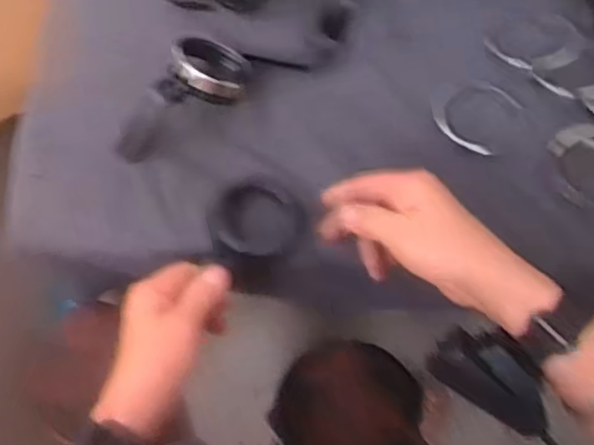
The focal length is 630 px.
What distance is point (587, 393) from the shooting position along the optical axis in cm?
41.9

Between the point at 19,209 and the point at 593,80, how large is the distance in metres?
0.500

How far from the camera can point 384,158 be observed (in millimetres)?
565

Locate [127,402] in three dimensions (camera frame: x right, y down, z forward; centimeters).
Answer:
(-11.2, 11.7, 41.0)

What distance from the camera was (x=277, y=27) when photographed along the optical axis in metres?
0.590

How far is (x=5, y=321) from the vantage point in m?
0.967

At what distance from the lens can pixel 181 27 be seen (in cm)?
58.5

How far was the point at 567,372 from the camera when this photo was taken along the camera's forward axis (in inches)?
16.42

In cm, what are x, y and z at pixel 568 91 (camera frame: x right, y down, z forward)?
(22.6, -11.5, 59.0)

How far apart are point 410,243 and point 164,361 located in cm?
18.1

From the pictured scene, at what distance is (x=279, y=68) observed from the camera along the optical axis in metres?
0.556

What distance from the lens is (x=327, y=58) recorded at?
0.565m

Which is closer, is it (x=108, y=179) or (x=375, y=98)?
(x=108, y=179)

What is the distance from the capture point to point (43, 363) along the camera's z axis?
962 mm

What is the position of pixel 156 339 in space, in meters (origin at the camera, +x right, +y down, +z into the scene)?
(-0.098, 0.080, 0.430)

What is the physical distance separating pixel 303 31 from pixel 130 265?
0.274 meters

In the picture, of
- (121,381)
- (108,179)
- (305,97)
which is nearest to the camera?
(121,381)

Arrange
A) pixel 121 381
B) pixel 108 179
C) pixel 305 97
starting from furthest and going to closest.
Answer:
1. pixel 305 97
2. pixel 108 179
3. pixel 121 381

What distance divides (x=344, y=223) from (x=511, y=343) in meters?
0.126

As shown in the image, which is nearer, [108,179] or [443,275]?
[443,275]

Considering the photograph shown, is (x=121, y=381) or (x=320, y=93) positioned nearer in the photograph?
(x=121, y=381)

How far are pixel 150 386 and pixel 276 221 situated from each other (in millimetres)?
164

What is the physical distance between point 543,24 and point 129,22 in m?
0.385
